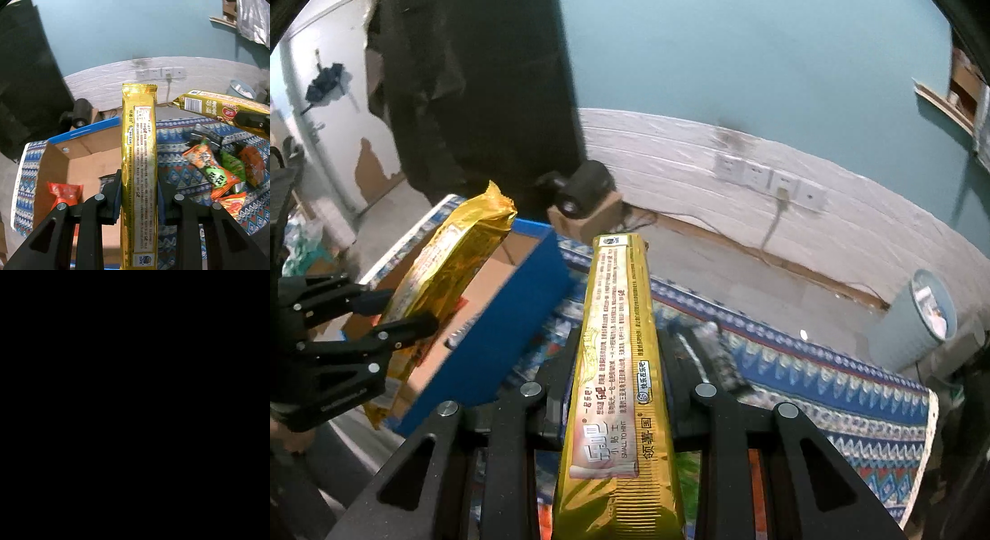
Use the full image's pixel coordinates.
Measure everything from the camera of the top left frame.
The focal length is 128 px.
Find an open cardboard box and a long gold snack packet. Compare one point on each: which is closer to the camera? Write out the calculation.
Open cardboard box: pixel (89, 162), depth ≈ 36.2 cm
Long gold snack packet: pixel (139, 158), depth ≈ 10.6 cm
Compare the depths: 10.6 < 36.2
Closer to the camera: long gold snack packet
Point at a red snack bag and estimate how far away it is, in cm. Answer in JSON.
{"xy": [66, 193], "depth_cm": 25.6}
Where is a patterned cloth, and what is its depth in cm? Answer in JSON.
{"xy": [180, 176], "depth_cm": 29.5}
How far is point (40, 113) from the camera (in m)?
0.52
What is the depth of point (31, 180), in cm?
33.8
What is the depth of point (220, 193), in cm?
23.4
